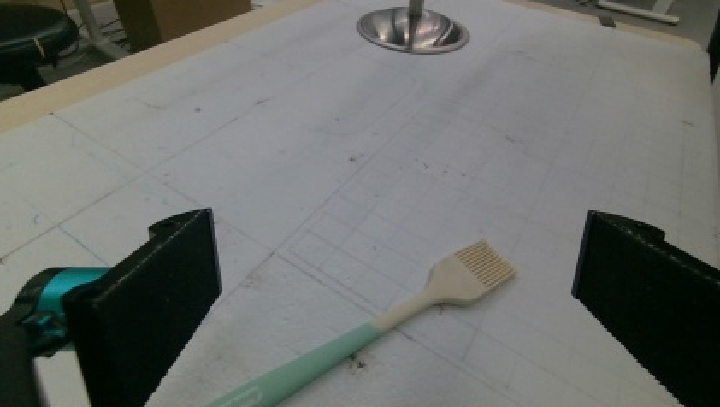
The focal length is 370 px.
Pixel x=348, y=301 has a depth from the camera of 21.2 cm.
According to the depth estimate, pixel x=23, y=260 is 21.7 cm from the camera.
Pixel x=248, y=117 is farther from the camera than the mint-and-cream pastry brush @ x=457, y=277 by 11.4 cm.
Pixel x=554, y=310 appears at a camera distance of 21.5 cm.
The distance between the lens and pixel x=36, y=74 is 92.0 cm.
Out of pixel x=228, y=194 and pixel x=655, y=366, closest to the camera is pixel x=655, y=366.
